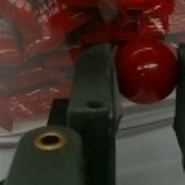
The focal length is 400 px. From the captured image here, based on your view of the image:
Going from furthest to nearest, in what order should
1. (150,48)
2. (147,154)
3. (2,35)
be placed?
(147,154) → (2,35) → (150,48)

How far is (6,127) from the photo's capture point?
13.7 cm

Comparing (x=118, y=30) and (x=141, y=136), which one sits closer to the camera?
(x=118, y=30)

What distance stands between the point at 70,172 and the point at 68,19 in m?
0.06

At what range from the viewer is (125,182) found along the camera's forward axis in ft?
0.48

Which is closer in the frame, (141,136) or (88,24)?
(88,24)

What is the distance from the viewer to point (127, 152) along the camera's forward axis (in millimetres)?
155

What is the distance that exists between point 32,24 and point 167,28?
0.133 ft

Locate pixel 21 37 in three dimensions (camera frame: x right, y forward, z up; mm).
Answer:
(-21, 117, 16)

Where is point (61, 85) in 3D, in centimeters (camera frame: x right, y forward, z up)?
(-1.0, 12.9, 0.3)

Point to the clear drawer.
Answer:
(92, 13)

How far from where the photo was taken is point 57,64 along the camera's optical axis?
125 millimetres

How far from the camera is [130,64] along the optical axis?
0.306 feet

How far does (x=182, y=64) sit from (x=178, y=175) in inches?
2.59

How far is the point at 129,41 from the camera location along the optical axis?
3.95 inches

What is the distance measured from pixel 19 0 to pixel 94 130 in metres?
0.05

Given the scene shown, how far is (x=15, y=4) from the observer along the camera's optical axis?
111 mm

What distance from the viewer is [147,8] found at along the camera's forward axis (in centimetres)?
10.8
